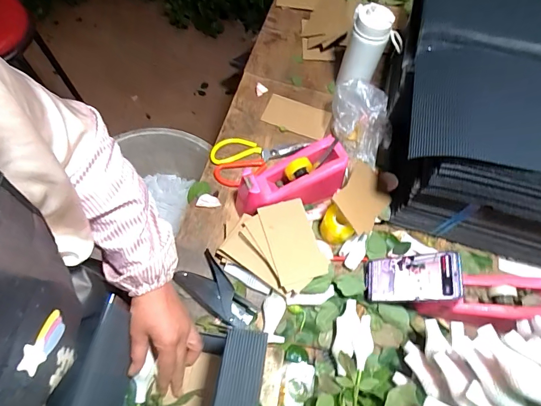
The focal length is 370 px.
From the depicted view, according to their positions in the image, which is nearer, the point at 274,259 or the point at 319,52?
the point at 274,259

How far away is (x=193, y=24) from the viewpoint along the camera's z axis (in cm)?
213.6

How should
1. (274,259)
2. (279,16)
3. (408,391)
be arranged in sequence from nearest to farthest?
(408,391) → (274,259) → (279,16)

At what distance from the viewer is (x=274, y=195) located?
63.1cm

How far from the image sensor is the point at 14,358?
0.261 metres

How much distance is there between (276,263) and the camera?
0.603 m

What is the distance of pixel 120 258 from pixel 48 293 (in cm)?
19.1

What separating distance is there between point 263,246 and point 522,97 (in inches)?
21.12

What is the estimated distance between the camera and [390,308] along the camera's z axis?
0.616 meters

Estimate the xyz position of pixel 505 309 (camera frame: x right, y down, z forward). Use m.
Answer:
(0.357, 0.162, 0.560)

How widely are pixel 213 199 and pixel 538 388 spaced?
0.535 meters

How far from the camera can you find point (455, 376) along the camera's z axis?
44.9cm

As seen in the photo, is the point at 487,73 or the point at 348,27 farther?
the point at 348,27

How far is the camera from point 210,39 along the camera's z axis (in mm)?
2085

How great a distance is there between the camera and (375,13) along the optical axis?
0.678 m

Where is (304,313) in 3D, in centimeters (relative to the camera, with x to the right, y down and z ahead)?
(5.7, 18.4, 61.2)

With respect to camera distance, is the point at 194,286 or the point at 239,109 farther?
the point at 239,109

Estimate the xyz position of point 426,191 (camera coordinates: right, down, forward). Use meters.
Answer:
(0.240, -0.017, 0.566)

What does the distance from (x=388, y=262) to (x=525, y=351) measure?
248 millimetres

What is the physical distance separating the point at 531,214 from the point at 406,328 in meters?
0.257

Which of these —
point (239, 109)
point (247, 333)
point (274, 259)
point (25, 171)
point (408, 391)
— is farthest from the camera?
point (239, 109)

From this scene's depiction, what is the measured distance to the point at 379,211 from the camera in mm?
663

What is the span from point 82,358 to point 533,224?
2.201 feet
